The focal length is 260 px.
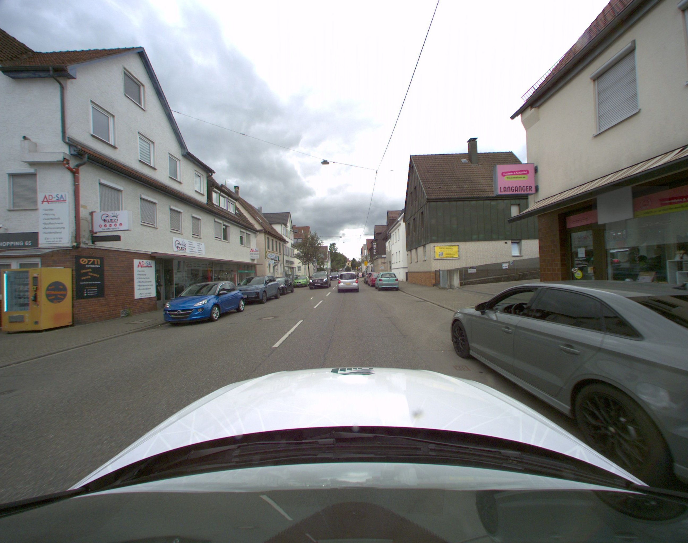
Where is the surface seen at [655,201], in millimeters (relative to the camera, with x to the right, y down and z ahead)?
(6543, -1433, 5490)

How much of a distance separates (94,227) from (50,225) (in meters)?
1.06

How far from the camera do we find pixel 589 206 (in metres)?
7.07

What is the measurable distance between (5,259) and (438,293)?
18.7 m

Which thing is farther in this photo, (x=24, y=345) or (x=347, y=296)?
(x=347, y=296)

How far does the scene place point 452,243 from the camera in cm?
2036

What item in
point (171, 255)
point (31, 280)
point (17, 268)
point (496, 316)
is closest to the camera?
point (496, 316)

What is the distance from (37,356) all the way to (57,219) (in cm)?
549

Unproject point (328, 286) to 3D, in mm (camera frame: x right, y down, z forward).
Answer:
(-2112, 1658, 26409)

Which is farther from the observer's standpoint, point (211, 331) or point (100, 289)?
point (100, 289)

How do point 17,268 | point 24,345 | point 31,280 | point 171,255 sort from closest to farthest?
point 24,345 < point 31,280 < point 17,268 < point 171,255

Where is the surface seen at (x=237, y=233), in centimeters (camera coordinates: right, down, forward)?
(-939, -302, 2181)

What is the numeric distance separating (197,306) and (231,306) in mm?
1995

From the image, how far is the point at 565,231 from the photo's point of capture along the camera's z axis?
7.95m

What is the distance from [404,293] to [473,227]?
8156mm

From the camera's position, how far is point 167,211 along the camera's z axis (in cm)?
1344

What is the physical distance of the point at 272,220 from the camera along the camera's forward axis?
39456 mm

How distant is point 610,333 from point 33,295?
42.7ft

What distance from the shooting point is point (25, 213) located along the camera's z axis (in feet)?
28.8

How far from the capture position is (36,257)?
28.8 ft

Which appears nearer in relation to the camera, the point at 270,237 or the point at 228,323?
the point at 228,323

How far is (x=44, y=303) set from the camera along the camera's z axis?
7.91 metres

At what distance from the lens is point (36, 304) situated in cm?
784
